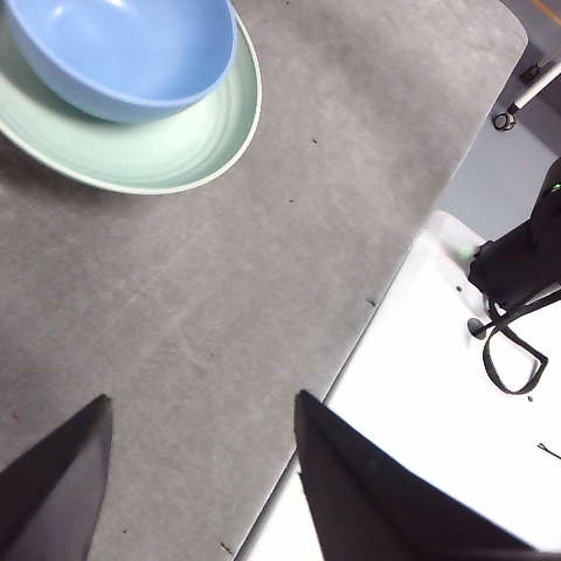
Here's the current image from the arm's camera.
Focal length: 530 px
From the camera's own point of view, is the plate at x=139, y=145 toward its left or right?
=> Left.
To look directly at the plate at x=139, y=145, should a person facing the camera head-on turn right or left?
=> Right.
